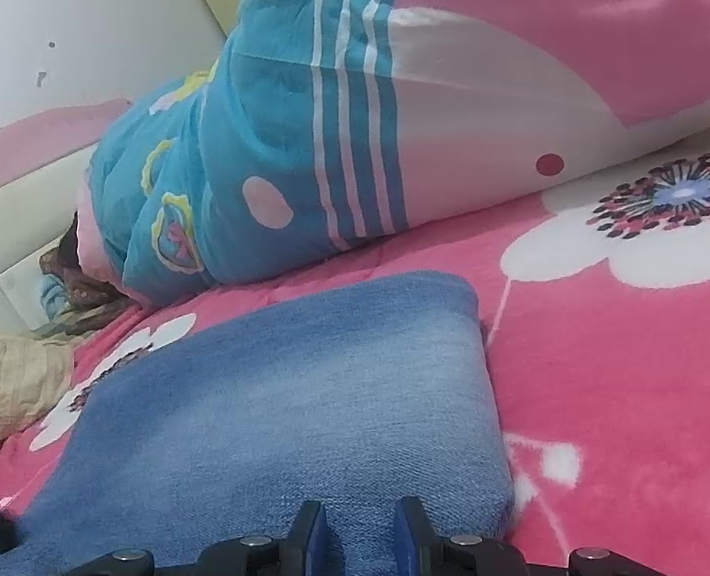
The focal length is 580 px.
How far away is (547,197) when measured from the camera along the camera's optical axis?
423 mm

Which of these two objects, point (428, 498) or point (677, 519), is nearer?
point (677, 519)

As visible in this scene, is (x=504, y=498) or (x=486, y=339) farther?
(x=486, y=339)

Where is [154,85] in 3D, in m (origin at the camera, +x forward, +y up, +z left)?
(1.890, 0.737, 0.701)

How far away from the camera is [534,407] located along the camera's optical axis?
203 millimetres

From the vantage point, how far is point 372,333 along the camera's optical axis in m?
0.255

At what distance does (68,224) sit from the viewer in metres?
1.333

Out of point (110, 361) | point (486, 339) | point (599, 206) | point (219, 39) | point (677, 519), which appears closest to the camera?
point (677, 519)

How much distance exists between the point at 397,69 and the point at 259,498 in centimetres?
33.1

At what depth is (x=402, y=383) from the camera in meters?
0.210

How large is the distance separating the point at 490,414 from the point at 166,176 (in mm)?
654

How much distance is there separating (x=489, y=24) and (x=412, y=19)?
0.057m

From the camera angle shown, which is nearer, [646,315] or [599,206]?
[646,315]

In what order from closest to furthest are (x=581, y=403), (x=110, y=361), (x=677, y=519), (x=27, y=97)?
(x=677, y=519) → (x=581, y=403) → (x=110, y=361) → (x=27, y=97)

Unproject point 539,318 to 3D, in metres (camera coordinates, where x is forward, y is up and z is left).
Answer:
(0.272, -0.013, -0.089)

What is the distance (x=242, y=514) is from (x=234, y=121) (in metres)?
0.443

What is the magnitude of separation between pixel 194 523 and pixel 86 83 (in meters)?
1.833

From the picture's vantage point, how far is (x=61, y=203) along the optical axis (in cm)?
134.0

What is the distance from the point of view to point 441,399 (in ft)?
0.645

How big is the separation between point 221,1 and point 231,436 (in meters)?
2.454

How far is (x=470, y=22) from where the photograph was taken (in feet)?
1.193

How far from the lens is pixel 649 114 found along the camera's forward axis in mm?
353

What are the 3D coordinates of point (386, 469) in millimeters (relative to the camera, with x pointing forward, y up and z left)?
(167, -54, -9)
